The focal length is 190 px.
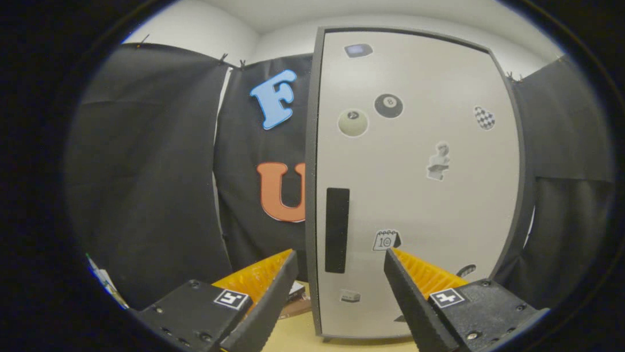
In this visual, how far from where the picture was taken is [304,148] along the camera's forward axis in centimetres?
83.6

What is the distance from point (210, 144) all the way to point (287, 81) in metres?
0.571

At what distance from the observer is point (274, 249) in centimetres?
85.0

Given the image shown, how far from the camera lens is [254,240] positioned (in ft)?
2.890

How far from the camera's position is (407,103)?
0.240 metres

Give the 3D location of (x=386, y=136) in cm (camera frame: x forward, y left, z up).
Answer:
(25.5, -10.9, 6.8)

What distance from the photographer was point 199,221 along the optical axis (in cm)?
81.2

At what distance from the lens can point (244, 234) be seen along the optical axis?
0.896 meters

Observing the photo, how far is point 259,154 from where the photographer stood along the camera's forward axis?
88.5cm

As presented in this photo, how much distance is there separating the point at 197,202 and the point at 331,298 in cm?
83.1

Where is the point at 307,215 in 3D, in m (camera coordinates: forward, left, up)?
(0.307, 0.009, -0.076)

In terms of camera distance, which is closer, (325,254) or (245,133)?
(325,254)

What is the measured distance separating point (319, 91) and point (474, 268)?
48.0 cm

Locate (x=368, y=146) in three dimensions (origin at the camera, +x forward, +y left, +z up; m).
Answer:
(0.265, -0.083, 0.051)

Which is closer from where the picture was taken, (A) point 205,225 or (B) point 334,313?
(B) point 334,313

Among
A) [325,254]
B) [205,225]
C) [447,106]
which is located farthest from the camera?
[205,225]

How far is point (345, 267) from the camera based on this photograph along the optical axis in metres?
0.288

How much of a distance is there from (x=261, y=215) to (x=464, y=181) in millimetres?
842

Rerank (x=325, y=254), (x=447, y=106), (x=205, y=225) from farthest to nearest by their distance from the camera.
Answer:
(x=205, y=225), (x=325, y=254), (x=447, y=106)

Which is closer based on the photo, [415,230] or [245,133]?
[415,230]

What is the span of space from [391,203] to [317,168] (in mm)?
132

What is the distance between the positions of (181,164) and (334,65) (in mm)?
866

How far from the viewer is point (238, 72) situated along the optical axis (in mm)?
968
